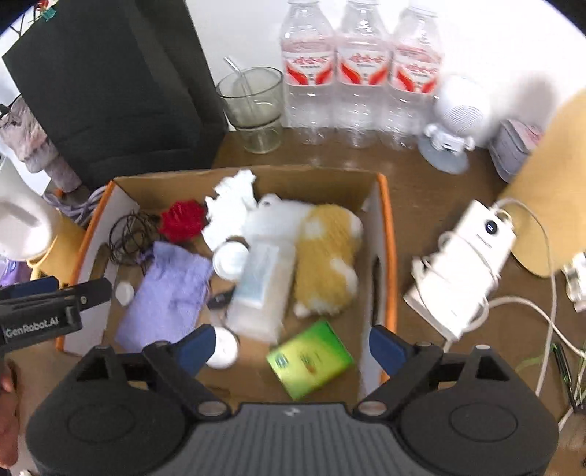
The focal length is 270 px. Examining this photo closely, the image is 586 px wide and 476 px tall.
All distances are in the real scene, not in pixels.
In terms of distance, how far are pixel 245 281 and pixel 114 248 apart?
8.18 inches

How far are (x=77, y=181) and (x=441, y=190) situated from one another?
24.50 inches

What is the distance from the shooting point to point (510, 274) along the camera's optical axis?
260mm

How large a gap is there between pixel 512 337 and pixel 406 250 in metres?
0.17

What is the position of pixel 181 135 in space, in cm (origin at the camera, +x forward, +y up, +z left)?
(27.7, 15.2, 13.2)

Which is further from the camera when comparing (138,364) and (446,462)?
(138,364)

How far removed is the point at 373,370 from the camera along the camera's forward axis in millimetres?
203

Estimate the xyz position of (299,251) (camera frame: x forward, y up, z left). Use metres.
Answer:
(0.244, 0.011, -0.005)

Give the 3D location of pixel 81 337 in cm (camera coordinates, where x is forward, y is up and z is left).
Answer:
(23.6, -8.6, 24.5)

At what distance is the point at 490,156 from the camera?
0.34m

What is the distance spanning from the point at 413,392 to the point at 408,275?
0.758 feet

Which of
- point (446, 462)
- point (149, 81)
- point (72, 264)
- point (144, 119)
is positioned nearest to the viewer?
point (446, 462)

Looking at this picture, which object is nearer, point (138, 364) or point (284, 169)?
point (138, 364)

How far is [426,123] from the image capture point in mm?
310

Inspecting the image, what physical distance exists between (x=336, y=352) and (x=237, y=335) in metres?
0.10

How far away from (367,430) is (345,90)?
0.33 metres

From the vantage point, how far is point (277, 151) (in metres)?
0.36

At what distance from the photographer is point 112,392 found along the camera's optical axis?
0.05m

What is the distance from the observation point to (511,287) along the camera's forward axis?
0.25 m

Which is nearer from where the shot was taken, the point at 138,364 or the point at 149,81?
the point at 138,364

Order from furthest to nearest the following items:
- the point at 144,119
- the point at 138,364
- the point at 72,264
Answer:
the point at 72,264
the point at 144,119
the point at 138,364

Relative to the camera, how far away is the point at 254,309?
8.27 inches

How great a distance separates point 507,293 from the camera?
25.2 centimetres
